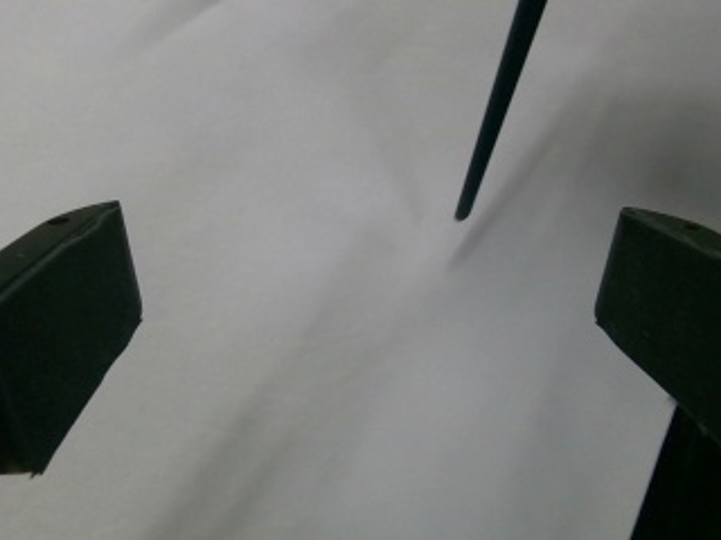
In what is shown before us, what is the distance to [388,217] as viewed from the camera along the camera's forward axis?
0.670ft

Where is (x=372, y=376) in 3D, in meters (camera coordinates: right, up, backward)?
(0.004, -0.037, -0.171)

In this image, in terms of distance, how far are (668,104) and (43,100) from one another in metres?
0.310

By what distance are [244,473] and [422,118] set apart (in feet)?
0.565

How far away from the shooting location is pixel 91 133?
0.653 ft

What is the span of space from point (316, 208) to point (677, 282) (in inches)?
5.56

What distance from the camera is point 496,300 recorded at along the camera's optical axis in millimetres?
194

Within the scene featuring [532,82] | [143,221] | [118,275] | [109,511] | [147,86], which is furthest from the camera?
[532,82]

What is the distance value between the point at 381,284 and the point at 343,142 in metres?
0.071

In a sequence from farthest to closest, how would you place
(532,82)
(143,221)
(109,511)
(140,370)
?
1. (532,82)
2. (143,221)
3. (140,370)
4. (109,511)

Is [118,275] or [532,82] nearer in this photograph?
[118,275]

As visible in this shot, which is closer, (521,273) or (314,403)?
(314,403)

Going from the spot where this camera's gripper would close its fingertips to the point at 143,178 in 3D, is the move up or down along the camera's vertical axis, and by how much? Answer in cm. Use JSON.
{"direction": "up", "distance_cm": 3.2}

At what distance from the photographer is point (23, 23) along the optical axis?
8.75 inches

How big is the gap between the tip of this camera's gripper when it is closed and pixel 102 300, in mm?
54

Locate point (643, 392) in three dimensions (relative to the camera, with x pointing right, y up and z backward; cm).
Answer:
(10.5, -4.6, -18.5)

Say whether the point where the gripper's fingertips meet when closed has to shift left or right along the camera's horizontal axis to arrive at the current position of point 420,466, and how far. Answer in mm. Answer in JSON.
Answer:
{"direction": "right", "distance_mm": 19}

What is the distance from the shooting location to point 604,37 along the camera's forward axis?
29.2 cm

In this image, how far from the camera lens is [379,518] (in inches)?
5.89

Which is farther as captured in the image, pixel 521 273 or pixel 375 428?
pixel 521 273

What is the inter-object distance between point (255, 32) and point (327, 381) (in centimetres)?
18.0

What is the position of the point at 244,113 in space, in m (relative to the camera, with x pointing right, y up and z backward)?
(-0.052, 0.070, -0.217)

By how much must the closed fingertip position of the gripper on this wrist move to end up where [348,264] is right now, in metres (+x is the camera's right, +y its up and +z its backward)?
(-0.005, -0.002, -0.083)

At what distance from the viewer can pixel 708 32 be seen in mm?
312

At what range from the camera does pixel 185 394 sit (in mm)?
158

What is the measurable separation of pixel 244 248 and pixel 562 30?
0.232 meters

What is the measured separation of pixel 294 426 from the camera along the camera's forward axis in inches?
6.24
